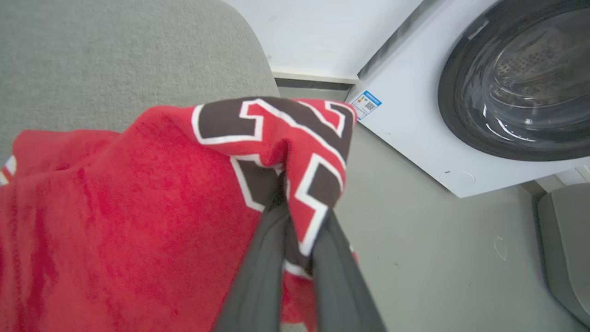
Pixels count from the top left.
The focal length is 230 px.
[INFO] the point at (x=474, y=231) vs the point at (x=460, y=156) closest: point at (x=460, y=156)
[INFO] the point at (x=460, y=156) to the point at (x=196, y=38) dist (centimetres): 73.0
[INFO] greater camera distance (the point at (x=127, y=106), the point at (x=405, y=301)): point at (x=405, y=301)
